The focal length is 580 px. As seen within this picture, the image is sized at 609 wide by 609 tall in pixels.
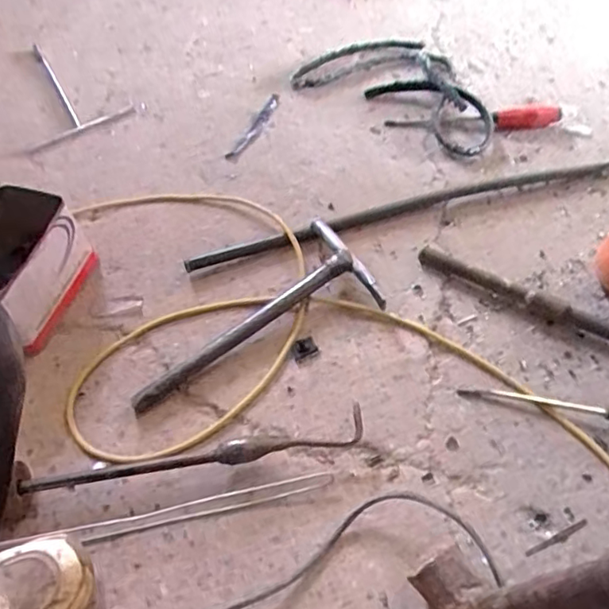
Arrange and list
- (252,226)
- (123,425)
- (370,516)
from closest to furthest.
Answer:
(370,516) → (123,425) → (252,226)

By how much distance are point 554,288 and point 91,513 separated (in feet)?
1.98

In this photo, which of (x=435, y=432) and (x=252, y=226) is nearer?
(x=435, y=432)

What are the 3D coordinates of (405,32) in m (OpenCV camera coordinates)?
(0.191, -0.518, 1.107)

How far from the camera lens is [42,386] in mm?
697

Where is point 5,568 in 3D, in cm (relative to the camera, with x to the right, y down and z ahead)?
(-27.0, 23.8, 52.5)

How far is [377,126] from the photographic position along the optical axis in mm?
924

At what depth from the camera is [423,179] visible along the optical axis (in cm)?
85.2

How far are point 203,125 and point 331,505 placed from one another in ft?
2.08

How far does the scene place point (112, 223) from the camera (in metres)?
0.84

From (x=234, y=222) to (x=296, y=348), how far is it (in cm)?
23.0

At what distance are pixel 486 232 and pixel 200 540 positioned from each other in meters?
0.53

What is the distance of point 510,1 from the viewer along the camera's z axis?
110.8cm

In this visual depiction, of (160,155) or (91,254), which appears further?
(160,155)

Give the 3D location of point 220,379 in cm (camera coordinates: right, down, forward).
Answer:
(-9.7, 8.7, 67.6)

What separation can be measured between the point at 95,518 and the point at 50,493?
0.06m

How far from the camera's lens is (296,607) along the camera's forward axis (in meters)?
0.54

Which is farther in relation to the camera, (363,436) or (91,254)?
(91,254)

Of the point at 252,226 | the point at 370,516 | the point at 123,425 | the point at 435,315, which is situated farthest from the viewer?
the point at 252,226

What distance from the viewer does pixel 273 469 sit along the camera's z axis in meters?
0.62

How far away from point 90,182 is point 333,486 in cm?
59.8

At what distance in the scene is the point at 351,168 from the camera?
2.885 feet

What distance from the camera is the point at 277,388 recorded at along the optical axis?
664 mm
